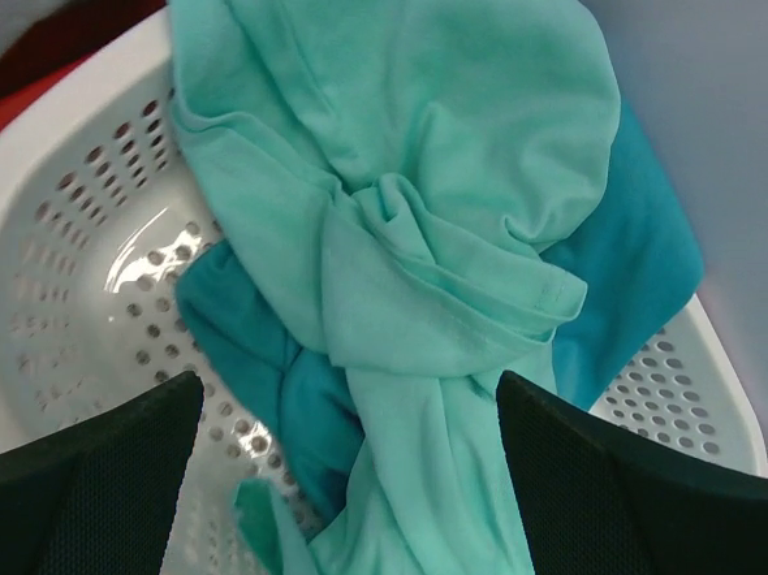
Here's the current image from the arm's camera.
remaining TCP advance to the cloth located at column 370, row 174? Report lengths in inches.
Something like 4.3 in.
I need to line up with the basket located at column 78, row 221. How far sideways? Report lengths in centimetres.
Around 9.2 cm to the left.
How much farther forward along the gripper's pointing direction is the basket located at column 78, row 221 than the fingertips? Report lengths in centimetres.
Around 5.4 cm forward.
